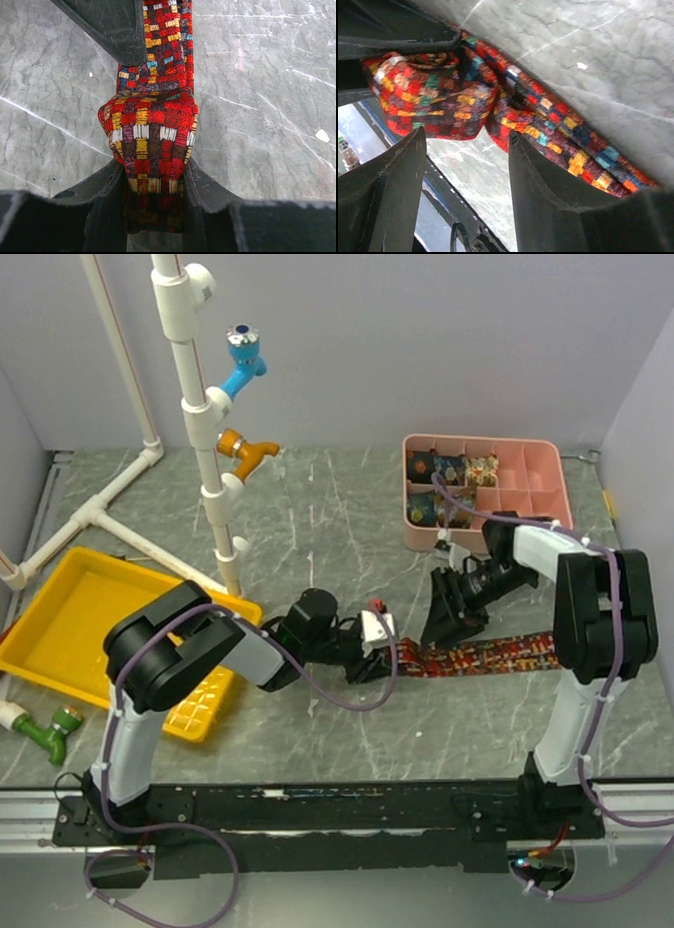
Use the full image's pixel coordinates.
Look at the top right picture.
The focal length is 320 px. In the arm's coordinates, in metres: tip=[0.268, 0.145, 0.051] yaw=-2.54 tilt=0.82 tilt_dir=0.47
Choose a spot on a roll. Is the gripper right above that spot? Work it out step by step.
Roll: pixel (433, 96)
Going straight down, the gripper lands at: (519, 98)
Offset right in the picture ≈ -0.025 m
Offset up in the picture ≈ 0.010 m
Picture right, in the arm's axes = (cos(yaw), sin(yaw)) = (cos(-2.54), sin(-2.54)) = (-0.824, -0.566)
Picture up, in the arm's axes = (-sin(yaw), cos(yaw)) = (0.566, -0.824)
Move = offset right × picture right + offset up × picture up = -0.025 × (-0.824, -0.566) + 0.010 × (0.566, -0.824) = (0.026, 0.006) m
Goal = tip + move = (0.268, 0.145) + (0.026, 0.006) = (0.294, 0.151) m
Length of the move = √(0.026² + 0.006²) = 0.027 m
Lined up (within 0.02 m)? 0.027 ≥ 0.02, so no
